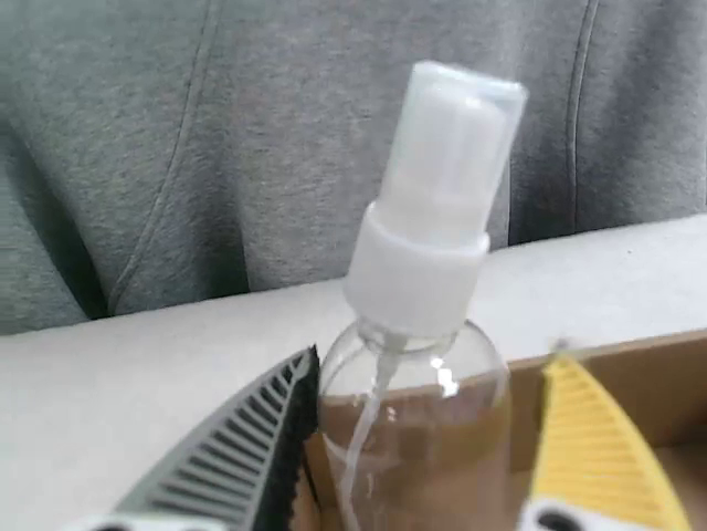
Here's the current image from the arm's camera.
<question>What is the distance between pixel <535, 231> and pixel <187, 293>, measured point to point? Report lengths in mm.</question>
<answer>238 millimeters</answer>
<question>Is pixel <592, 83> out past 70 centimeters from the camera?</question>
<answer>nope</answer>
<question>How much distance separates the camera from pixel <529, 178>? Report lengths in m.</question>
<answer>0.328 meters</answer>
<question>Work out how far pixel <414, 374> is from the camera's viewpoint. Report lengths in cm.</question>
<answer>9.9 centimeters</answer>
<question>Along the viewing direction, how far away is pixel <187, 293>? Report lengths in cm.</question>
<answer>31.6 centimeters</answer>
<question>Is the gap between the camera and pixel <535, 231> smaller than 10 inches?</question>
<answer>nope</answer>
